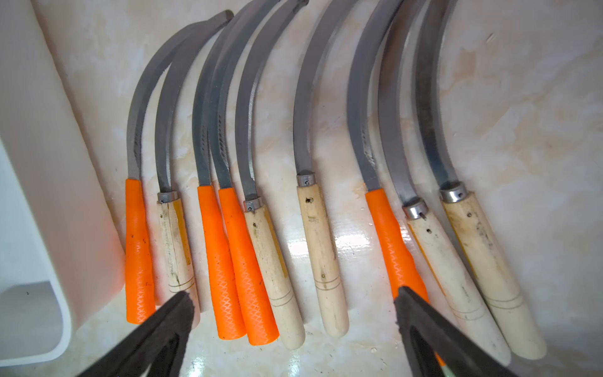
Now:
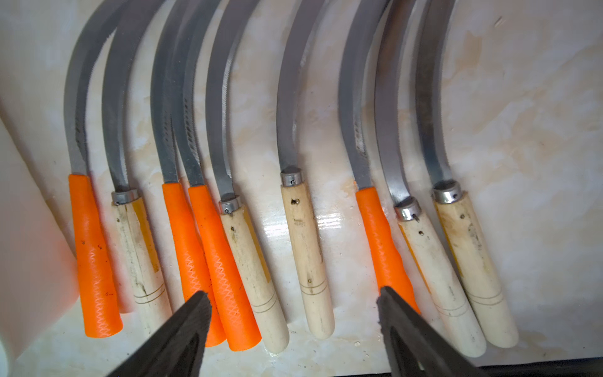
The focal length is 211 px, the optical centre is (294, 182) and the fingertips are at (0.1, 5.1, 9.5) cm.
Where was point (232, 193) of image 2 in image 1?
[255, 194]
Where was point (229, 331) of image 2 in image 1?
[249, 325]
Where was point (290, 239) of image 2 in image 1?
[305, 236]
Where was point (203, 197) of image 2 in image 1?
[230, 197]
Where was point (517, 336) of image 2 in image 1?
[545, 347]
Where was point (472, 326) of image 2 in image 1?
[492, 332]
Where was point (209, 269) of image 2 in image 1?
[234, 263]
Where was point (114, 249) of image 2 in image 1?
[154, 244]
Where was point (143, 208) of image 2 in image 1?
[181, 208]
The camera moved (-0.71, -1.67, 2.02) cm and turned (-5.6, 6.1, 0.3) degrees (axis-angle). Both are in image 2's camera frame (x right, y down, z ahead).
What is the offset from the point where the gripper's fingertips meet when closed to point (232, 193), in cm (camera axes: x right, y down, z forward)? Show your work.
Match in image 1: (255, 194)
Lens distortion: small
With the camera's turn undone = (255, 194) rotated by (5.6, -6.1, -0.3) degrees = (231, 174)
Parallax in y = 174 - 193 = -19 px
Pixels from centre = 174 - 182 = -8 px
Depth = (focal length * move down - pixels from centre * move ahead) / parallax = (211 * (-1.67) - (-8) * 2.02) / (-19) = (-352.37 - (-16.16)) / (-19) = -336.21 / (-19) = 17.7 cm
Right of the camera = (x - centre x) * depth / focal length = (232 - 294) * 17.7 / 211 = -5.2 cm
Down from the camera = (y - centre y) * depth / focal length = (193 - 182) * 17.7 / 211 = 0.9 cm
From the fingertips = (right, down, depth) - fingertips = (-5.2, 0.9, 17.7) - (0.1, 5.1, 9.5) = (-5.3, -4.2, 8.2) cm
Between the fingers? no
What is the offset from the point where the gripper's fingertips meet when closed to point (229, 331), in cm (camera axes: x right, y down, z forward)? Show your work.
Match in image 1: (249, 325)
Lens distortion: small
With the camera's turn undone = (249, 325) rotated by (5.6, -6.1, -0.3) degrees = (229, 300)
Parallax in y = 300 - 331 = -31 px
Pixels from centre = 300 - 182 = 118 px
Depth = (focal length * move down - pixels from centre * move ahead) / parallax = (211 * (-1.67) - 118 * 2.02) / (-31) = (-352.37 - 238.36) / (-31) = -590.73 / (-31) = 19.1 cm
Right of the camera ~ -5.8 cm
Down from the camera ~ 12.6 cm
From the fingertips = (right, down, depth) - fingertips = (-5.8, 12.6, 19.1) - (0.1, 5.1, 9.5) = (-5.9, 7.5, 9.6) cm
Between the fingers? no
